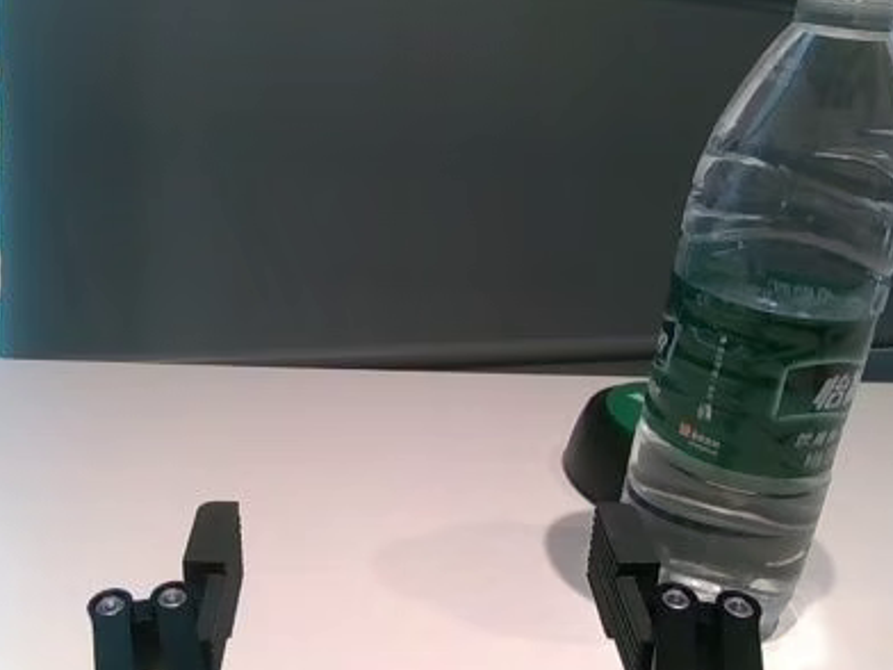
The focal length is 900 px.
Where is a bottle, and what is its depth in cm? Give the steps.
Location: (796, 219)
Endpoints: (682, 235), (884, 298)
Size in the image = sqrt((884 - 682)**2 + (298 - 235)**2) = 212 px
True size ~ 6.0 cm
Depth = focal length * true size / size in the image = 900 * 6.0 / 212 = 25.5 cm
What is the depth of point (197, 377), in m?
0.45
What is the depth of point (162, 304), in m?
0.93
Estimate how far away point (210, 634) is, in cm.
13.9
